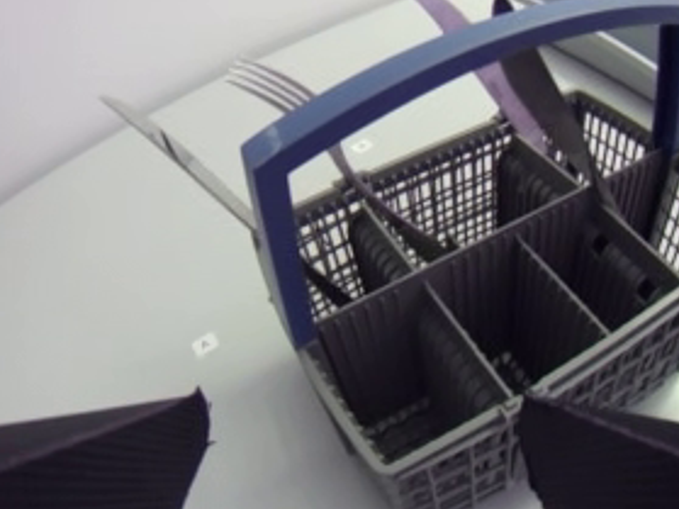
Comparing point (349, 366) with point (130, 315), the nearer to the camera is point (349, 366).
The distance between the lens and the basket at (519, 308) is 276 mm.
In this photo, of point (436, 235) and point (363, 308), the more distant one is point (436, 235).
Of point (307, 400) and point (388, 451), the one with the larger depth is point (307, 400).
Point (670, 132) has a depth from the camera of 247 mm.
